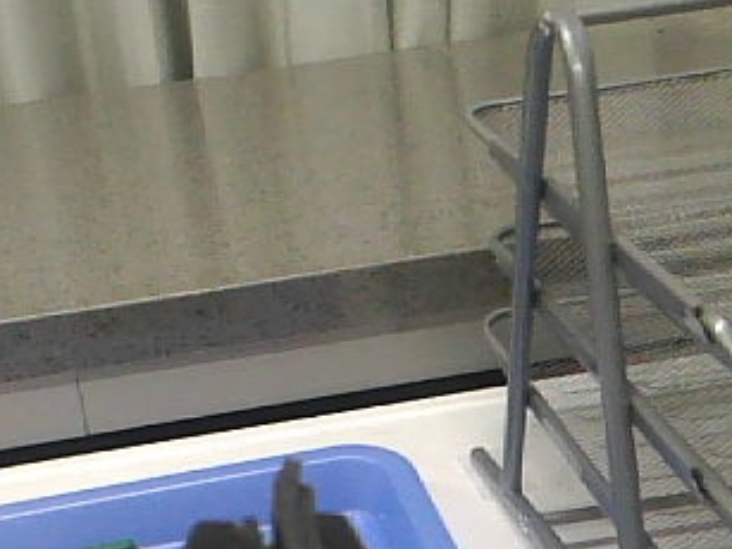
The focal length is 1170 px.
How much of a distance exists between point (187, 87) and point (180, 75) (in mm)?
49

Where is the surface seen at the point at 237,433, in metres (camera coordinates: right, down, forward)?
(-0.080, 0.098, 0.717)

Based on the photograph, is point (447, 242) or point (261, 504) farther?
point (447, 242)

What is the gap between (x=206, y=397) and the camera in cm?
72.3

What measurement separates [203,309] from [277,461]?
118 millimetres

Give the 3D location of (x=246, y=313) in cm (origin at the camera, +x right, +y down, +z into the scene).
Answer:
(-7.2, 2.4, 70.1)

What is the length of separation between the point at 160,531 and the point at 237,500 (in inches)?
1.69

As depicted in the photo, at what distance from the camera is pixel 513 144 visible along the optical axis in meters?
0.586

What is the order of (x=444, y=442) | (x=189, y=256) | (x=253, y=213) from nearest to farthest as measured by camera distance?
(x=444, y=442)
(x=189, y=256)
(x=253, y=213)

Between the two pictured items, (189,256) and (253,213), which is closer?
(189,256)

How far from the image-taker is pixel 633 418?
17.17 inches

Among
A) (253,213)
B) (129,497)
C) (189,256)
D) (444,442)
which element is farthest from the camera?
(253,213)

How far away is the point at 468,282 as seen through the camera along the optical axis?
2.366 feet

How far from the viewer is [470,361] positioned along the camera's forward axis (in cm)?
74.9

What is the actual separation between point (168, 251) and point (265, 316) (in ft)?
0.318

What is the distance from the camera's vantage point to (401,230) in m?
0.758

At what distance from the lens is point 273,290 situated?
2.289 ft

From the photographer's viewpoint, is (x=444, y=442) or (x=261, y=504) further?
(x=444, y=442)

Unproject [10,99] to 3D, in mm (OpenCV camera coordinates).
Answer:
(-380, -188, 1236)

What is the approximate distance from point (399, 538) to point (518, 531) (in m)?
0.068

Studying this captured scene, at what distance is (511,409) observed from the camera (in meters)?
0.587

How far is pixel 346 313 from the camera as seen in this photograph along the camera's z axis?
715 millimetres

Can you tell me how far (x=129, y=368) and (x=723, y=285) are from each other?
13.91 inches
